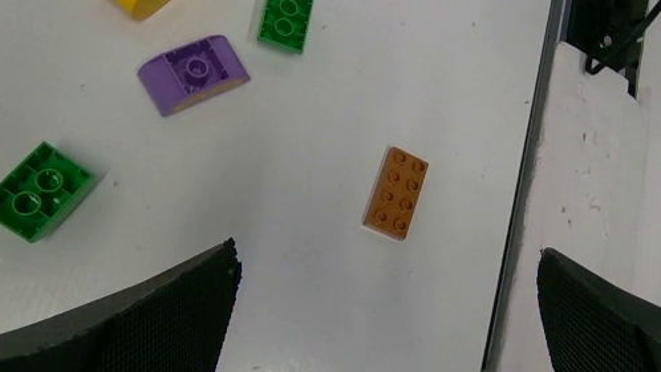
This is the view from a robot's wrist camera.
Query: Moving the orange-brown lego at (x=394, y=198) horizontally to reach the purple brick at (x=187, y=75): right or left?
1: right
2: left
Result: 2: left
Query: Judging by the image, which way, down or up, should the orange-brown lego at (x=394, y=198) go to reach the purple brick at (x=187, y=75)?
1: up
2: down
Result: 1: up
